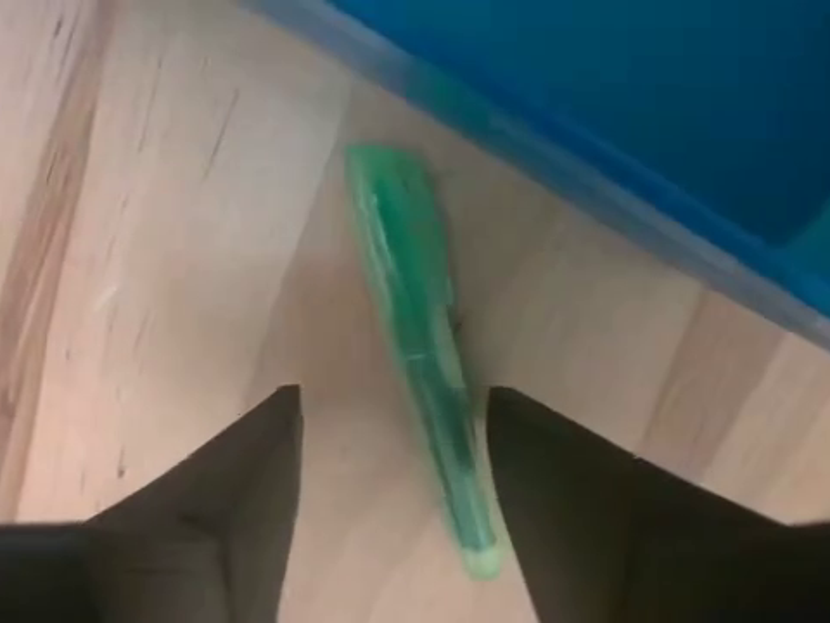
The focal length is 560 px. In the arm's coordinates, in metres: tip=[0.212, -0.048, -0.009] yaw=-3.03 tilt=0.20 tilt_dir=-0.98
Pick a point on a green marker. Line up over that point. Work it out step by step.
Green marker: pixel (424, 348)
Where the gripper would land: (399, 400)
Offset right in the image ~ 0.004 m
Offset up in the image ~ 0.012 m
Image right, in the arm's axes = (cos(yaw), sin(yaw)) = (cos(-3.03), sin(-3.03)) = (-0.994, -0.111)
Image up, in the arm's axes = (-sin(yaw), cos(yaw)) = (0.111, -0.994)
Move = offset right * image right + offset up * image up = 0.004 * (-0.994, -0.111) + 0.012 * (0.111, -0.994) = (-0.003, -0.012) m
New position = tip + move = (0.212, -0.048) + (-0.003, -0.012) = (0.209, -0.060) m
Distance to move = sqrt((-0.003)**2 + (-0.012)**2) = 0.012 m
Already lined up (within 0.02 m)? 0.012 < 0.02, so yes
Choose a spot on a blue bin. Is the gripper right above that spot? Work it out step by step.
Blue bin: pixel (697, 122)
Where the gripper would land: (399, 400)
Offset right in the image ~ 0.053 m
Offset up in the image ~ 0.054 m
Image right, in the arm's axes = (cos(yaw), sin(yaw)) = (cos(-3.03), sin(-3.03)) = (-0.994, -0.111)
Image up, in the arm's axes = (-sin(yaw), cos(yaw)) = (0.111, -0.994)
Move = offset right * image right + offset up * image up = 0.053 * (-0.994, -0.111) + 0.054 * (0.111, -0.994) = (-0.047, -0.060) m
New position = tip + move = (0.212, -0.048) + (-0.047, -0.060) = (0.165, -0.108) m
Distance to move = sqrt((-0.047)**2 + (-0.060)**2) = 0.076 m
Lined up (within 0.02 m)? 0.076 >= 0.02, so no
